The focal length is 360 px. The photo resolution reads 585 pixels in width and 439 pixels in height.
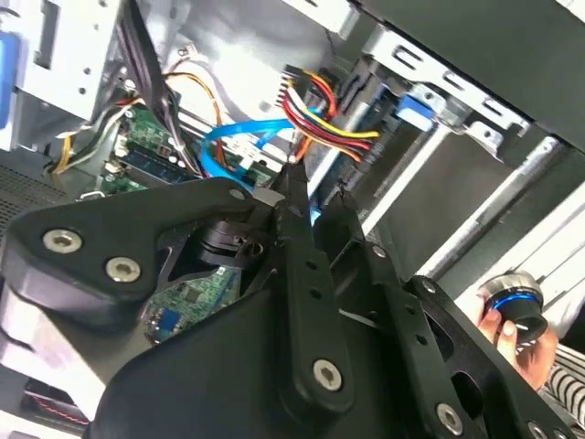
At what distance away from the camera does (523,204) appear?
17.4 cm

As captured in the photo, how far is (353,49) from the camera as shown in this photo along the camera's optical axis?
0.147m

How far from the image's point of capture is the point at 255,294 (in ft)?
0.273

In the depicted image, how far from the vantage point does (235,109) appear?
1.080ft

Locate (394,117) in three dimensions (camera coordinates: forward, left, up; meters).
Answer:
(0.176, -0.050, 0.049)

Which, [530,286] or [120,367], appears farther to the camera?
[530,286]

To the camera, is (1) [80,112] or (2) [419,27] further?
(1) [80,112]

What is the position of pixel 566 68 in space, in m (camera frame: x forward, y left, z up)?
(0.143, -0.110, 0.060)

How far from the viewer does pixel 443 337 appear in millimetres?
105

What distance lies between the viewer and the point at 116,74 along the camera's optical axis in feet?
0.789

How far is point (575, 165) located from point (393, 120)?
0.274 ft

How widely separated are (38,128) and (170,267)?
16.6 cm

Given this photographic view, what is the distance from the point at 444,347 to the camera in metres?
0.106

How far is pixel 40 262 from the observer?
0.199 ft

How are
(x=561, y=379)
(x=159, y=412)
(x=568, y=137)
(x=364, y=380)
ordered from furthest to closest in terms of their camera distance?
1. (x=561, y=379)
2. (x=568, y=137)
3. (x=364, y=380)
4. (x=159, y=412)

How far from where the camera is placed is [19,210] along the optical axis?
289 mm

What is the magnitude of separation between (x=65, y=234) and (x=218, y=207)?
39 mm

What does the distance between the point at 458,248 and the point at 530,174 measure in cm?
5.0

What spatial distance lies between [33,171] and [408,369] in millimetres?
372

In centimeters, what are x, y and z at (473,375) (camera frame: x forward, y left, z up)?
(9.5, -4.8, -4.2)

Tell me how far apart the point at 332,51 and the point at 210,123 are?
0.404ft

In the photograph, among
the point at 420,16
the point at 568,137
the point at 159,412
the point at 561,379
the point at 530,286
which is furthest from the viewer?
the point at 561,379

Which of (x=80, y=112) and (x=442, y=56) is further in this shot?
(x=80, y=112)
